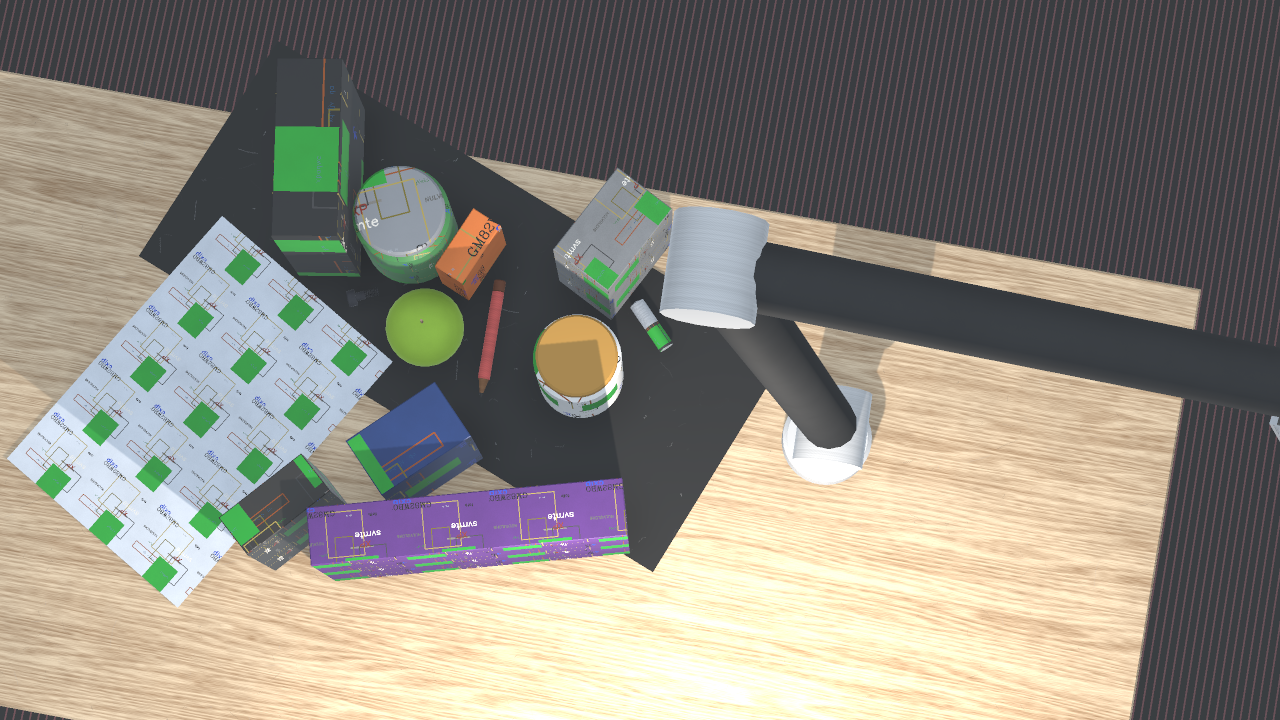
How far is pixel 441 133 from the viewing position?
11.733 ft

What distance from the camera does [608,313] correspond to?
2.708m

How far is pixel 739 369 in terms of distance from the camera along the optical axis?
2.732 metres

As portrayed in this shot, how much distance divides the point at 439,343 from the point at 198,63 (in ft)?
3.400

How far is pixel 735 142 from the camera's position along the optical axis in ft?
11.720

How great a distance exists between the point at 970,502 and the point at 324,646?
1.977ft

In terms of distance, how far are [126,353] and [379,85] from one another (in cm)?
92.1

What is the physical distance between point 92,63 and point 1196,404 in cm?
138.4

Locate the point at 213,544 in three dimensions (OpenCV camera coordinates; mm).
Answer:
(-389, 168, 2712)

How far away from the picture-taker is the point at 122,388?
2.733 m

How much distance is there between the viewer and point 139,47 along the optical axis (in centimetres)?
359.4

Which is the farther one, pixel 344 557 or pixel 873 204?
pixel 873 204

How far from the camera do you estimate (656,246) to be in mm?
2666

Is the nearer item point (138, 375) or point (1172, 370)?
point (1172, 370)

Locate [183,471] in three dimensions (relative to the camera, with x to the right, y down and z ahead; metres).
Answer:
(-0.418, 0.102, 2.722)

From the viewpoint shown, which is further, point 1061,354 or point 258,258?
point 258,258

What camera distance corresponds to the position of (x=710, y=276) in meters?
1.877
